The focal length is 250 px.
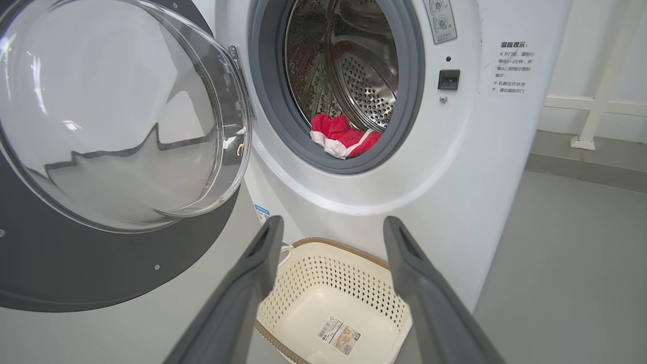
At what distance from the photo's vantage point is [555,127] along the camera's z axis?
0.937 m

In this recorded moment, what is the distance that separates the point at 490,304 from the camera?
20.54 inches

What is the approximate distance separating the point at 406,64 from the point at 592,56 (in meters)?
0.944

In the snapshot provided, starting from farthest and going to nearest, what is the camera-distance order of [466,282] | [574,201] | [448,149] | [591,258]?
[574,201] > [591,258] > [466,282] > [448,149]

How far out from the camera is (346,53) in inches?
25.92

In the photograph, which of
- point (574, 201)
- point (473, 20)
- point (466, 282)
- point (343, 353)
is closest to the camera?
point (473, 20)

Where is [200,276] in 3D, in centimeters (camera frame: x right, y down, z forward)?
(-34.6, 26.5, 70.8)

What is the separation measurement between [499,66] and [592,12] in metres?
0.919

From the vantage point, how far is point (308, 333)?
51.0 cm

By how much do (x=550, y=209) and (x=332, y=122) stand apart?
0.716m

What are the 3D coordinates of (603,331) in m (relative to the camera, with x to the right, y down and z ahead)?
(0.526, 0.280, 0.439)

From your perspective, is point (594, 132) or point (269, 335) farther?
point (594, 132)

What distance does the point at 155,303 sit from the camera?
647mm

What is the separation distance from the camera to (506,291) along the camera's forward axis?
541 millimetres

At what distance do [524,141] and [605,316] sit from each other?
503 millimetres

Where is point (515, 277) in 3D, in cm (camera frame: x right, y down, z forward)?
(43.9, 21.9, 56.5)

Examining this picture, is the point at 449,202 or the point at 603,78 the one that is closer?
the point at 449,202

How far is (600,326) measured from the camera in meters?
0.448

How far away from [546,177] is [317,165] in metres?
0.858

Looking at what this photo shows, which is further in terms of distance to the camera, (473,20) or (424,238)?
(424,238)

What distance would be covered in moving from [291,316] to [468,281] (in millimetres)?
365

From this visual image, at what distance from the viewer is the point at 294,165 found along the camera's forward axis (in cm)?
55.1

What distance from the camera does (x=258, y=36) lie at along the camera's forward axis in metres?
0.442
